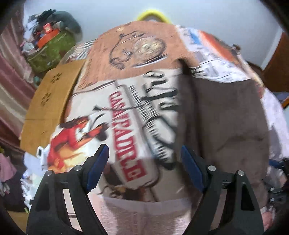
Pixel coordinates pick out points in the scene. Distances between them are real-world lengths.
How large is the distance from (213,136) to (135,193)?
0.502 feet

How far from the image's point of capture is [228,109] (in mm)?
170

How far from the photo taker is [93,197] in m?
0.14

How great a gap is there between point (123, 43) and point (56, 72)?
42.4cm

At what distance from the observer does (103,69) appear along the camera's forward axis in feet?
1.14

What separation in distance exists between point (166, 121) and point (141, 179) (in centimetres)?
10.5

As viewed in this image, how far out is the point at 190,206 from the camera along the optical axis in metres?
0.11

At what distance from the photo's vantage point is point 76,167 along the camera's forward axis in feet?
0.22

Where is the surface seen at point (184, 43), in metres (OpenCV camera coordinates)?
(0.163, -0.298, 0.365)

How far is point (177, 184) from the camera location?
135mm

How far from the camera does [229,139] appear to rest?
15.0 centimetres

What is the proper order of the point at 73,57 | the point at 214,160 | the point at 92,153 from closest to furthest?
the point at 214,160
the point at 92,153
the point at 73,57

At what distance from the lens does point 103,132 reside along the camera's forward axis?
202 millimetres

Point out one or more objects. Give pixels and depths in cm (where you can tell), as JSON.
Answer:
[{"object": "garment", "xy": [225, 117], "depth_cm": 16.4}, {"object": "cardboard sheet", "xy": [48, 106]}]

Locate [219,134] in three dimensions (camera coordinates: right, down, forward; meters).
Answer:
(0.126, 0.030, 0.155)

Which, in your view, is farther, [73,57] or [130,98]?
[73,57]

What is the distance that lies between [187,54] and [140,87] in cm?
21.5

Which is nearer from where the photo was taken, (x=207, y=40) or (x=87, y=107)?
(x=87, y=107)
